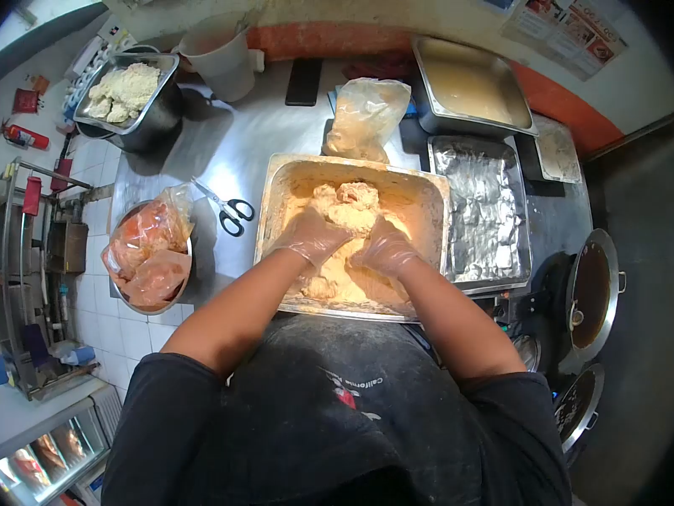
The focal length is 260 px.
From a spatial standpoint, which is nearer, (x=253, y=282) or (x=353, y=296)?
(x=253, y=282)

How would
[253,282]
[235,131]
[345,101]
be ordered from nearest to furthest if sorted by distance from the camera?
[253,282]
[345,101]
[235,131]

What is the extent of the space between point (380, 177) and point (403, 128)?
0.783ft

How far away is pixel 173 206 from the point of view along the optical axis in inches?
17.59

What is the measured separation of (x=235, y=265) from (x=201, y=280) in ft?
0.309

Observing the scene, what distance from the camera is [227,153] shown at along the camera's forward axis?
1.824ft

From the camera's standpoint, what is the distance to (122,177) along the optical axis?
524 mm

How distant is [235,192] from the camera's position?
21.51 inches

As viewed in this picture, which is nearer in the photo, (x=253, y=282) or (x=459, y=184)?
(x=253, y=282)

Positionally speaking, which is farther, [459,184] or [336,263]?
[459,184]

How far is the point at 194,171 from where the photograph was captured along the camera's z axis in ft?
1.784

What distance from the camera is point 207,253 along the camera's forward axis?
0.536m

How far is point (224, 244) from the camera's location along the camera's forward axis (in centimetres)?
54.2

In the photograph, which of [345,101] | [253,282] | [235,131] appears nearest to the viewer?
[253,282]

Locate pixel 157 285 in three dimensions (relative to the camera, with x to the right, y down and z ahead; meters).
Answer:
(-0.372, 0.067, 0.439)

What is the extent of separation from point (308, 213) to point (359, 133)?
19.6cm

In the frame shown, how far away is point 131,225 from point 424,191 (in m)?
0.594

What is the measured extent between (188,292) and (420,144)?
0.674 metres

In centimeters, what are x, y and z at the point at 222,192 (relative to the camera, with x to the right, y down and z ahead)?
(-26.4, -14.1, 54.6)

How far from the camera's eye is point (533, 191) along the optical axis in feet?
2.692

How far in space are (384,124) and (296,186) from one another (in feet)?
0.721

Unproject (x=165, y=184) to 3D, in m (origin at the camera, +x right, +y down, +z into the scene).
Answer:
(-0.433, -0.176, 0.532)

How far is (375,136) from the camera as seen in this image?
494 millimetres
